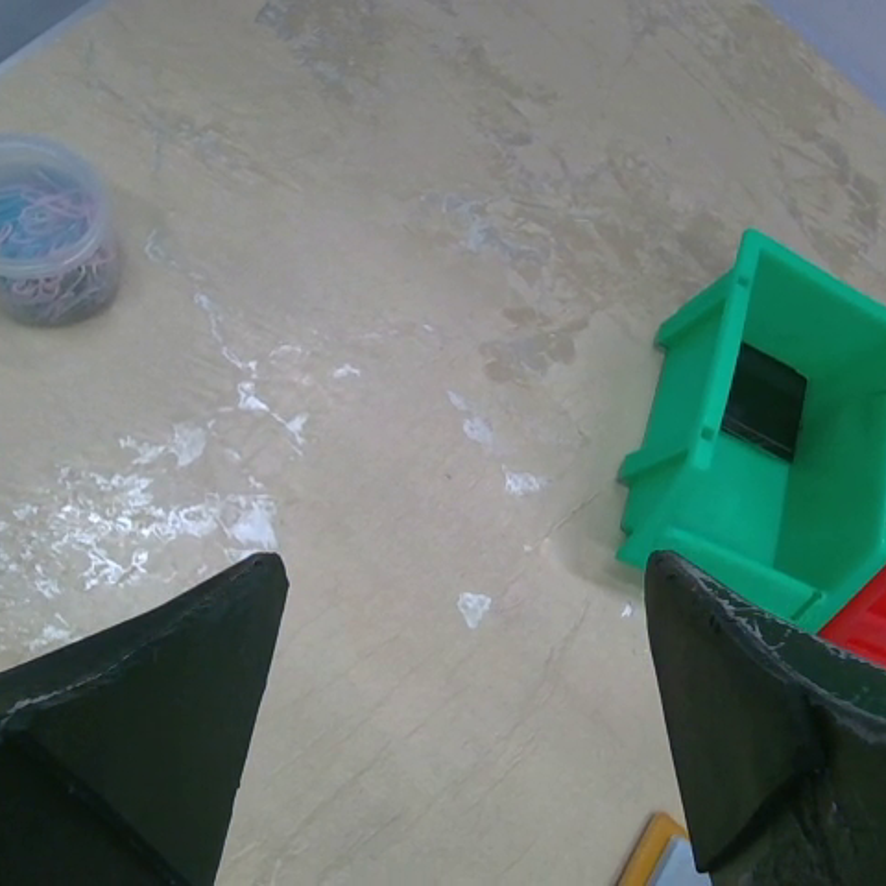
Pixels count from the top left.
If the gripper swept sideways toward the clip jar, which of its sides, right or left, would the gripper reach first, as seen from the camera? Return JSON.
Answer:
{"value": "right"}
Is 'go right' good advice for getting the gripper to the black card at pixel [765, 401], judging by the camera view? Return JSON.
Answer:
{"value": "yes"}
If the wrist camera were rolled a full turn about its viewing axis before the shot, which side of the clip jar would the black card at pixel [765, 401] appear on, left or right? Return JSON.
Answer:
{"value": "right"}
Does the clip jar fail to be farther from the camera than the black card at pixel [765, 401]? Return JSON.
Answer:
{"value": "yes"}
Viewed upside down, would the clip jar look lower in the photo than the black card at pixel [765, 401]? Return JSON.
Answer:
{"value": "yes"}
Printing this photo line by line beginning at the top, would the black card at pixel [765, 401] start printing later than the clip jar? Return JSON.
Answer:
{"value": "yes"}
